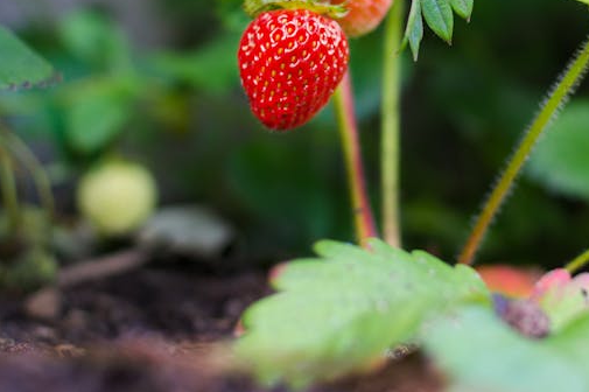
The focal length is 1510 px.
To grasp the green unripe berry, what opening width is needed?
0.02 meters

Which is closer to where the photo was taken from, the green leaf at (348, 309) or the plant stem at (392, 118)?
The green leaf

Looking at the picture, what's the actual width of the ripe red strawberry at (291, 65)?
0.02 meters

